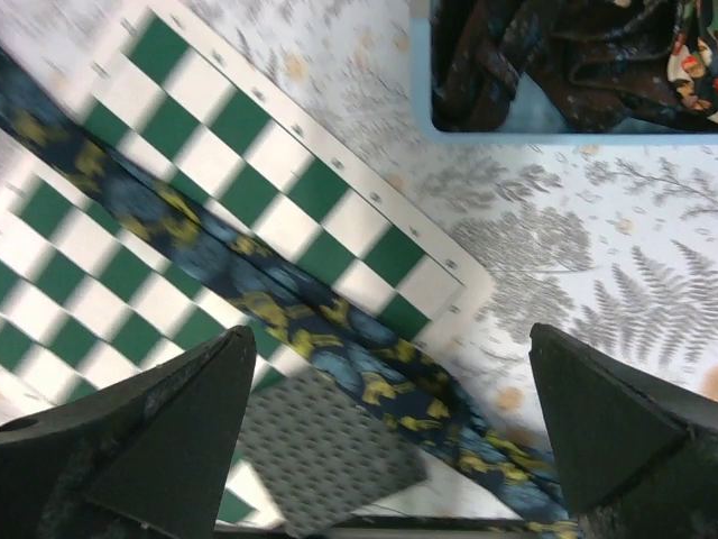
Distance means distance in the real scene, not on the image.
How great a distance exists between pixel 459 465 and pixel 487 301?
0.434 feet

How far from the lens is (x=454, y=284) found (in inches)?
14.42

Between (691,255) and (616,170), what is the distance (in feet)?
0.29

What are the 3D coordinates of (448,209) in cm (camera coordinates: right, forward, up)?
(6.7, 35.8, 4.5)

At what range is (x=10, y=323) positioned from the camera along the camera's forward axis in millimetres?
404

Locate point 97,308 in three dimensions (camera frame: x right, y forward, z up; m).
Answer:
(-0.205, 0.395, -0.031)

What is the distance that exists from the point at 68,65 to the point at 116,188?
0.09 metres

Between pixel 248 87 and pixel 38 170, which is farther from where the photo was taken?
pixel 38 170

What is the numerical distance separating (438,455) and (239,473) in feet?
0.55

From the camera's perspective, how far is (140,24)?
1.158 feet

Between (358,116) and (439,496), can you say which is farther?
(439,496)

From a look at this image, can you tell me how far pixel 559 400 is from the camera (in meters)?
0.12

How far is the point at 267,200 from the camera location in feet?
1.21

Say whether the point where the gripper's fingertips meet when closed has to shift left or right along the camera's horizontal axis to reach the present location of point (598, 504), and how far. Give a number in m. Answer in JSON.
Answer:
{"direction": "right", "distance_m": 0.040}

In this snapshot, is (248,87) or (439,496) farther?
(439,496)

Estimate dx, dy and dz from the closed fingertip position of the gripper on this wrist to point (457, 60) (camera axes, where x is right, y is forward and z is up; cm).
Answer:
(4.5, 11.9, 13.7)

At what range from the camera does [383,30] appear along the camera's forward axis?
33.9cm

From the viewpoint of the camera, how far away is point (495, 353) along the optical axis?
1.229 feet

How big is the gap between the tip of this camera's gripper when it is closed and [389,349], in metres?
0.22

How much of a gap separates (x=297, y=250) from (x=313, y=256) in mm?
13

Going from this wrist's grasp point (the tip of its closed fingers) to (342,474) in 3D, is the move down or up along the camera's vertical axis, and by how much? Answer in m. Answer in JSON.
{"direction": "down", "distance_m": 0.147}

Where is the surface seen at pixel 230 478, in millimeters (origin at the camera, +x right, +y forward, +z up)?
(-107, 413, -176)

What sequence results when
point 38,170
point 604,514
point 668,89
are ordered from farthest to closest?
point 38,170 → point 668,89 → point 604,514

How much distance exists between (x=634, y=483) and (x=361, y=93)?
0.32m

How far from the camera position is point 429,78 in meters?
0.26

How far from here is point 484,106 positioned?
0.950 ft

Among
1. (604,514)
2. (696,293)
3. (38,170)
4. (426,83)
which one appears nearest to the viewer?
(604,514)
